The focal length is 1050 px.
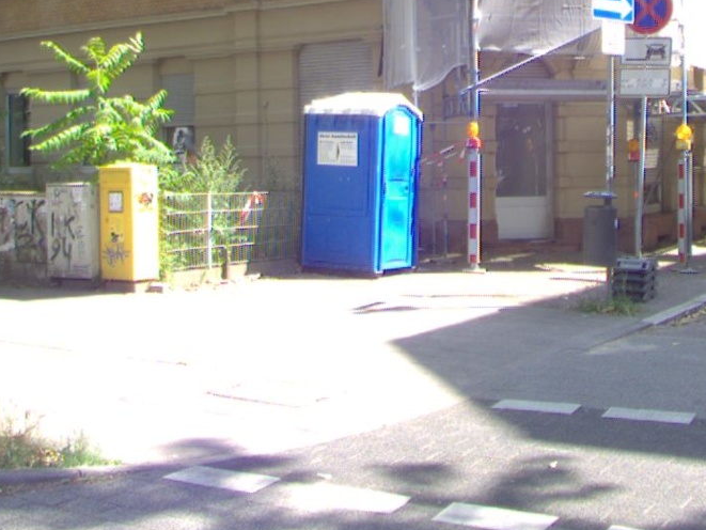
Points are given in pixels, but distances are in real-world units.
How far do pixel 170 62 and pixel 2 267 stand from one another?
26.4ft

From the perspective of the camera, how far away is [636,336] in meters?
9.61

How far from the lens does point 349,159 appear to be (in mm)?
13187

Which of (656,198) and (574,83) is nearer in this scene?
(574,83)

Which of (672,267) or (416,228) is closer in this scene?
(416,228)

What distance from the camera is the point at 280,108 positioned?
59.4 feet

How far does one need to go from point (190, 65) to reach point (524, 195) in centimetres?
680

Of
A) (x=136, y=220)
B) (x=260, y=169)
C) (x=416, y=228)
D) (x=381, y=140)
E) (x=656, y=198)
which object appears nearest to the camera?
(x=136, y=220)

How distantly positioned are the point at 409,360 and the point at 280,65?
10.8 metres

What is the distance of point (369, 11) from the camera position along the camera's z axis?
1695cm

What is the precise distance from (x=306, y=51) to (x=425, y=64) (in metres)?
2.54

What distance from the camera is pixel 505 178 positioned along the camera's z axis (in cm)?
1720

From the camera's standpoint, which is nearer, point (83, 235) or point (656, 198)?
point (83, 235)

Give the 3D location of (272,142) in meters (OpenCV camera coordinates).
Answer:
(-1.37, -2.07, 18.22)

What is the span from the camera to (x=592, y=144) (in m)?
17.1

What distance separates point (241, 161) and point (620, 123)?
653 cm

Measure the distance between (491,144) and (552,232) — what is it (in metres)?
1.84

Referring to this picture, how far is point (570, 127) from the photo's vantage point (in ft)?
56.0

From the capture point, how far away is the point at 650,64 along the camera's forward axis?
11.8 metres

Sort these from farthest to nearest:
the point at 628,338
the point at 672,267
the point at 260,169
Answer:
the point at 260,169 → the point at 672,267 → the point at 628,338

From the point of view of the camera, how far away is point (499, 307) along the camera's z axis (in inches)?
429

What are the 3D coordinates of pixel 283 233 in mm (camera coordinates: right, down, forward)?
(-1048, -472, 16039)

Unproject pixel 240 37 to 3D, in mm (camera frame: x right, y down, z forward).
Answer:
(-1955, -3838, 18253)
